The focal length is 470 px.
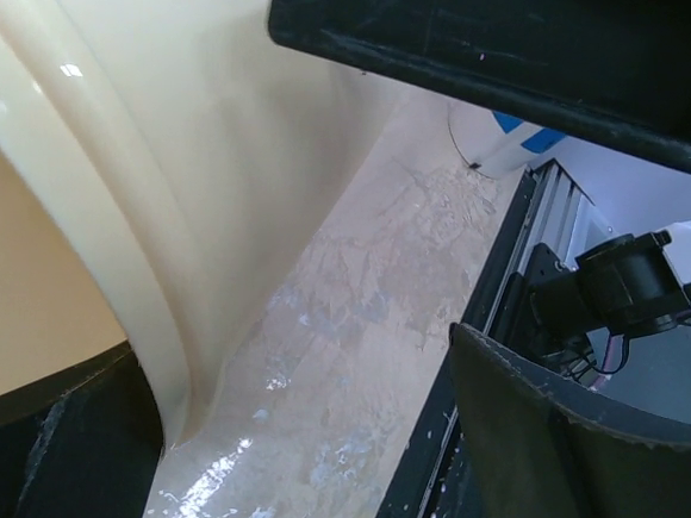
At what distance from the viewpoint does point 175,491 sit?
0.832 ft

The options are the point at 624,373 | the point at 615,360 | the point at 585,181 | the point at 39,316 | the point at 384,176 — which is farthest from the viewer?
the point at 585,181

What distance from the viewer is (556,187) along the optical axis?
0.667 m

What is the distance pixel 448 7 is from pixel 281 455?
283 mm

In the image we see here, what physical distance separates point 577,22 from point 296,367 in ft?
0.945

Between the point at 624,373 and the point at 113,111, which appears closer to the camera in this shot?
the point at 113,111

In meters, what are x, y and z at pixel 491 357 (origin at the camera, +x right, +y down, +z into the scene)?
(0.035, 0.024, 0.111)

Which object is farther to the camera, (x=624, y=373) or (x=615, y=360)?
(x=624, y=373)

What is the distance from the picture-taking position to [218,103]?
0.314 feet

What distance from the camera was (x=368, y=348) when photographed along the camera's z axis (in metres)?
0.369

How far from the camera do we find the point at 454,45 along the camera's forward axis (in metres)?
0.074

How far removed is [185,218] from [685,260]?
419mm

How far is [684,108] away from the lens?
0.067 m

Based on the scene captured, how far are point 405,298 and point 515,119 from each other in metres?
0.251

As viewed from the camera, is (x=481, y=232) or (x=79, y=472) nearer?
(x=79, y=472)

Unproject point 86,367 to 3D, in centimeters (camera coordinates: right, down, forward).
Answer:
(-5.7, 2.4, 10.2)

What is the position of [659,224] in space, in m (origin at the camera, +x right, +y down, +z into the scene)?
(0.461, -0.051, 0.679)

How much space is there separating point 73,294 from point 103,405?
185 mm

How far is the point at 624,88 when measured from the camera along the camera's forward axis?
69 mm

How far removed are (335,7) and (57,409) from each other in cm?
8.4

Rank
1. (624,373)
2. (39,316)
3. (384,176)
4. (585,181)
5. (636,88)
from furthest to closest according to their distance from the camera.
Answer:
(585,181) > (624,373) > (384,176) > (39,316) > (636,88)

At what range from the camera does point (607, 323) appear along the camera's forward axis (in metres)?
0.429

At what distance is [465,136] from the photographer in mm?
557
